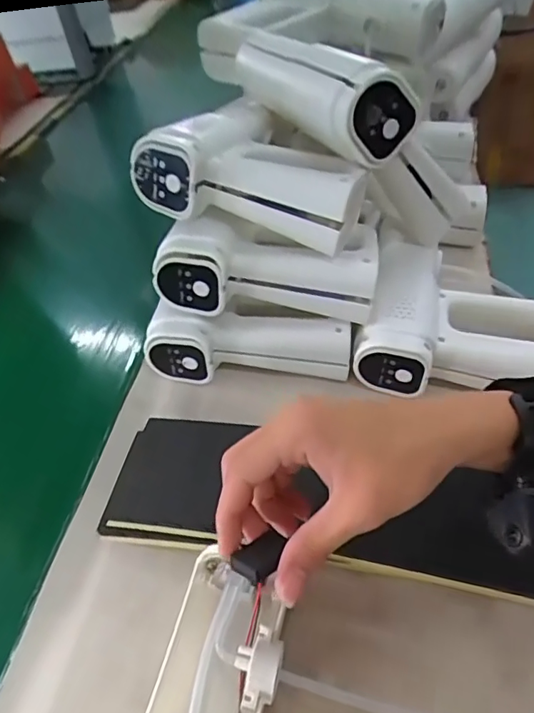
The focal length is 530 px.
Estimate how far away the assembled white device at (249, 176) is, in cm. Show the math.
Edge pixels: (133, 146), (363, 199)
Actual size ≈ 19.6 cm
Size in pixels = √((363 - 133)² + (199 - 146)²) = 236 px
Depth = focal length · actual size / size in pixels = 530 · 19.6 / 236 = 44.0 cm
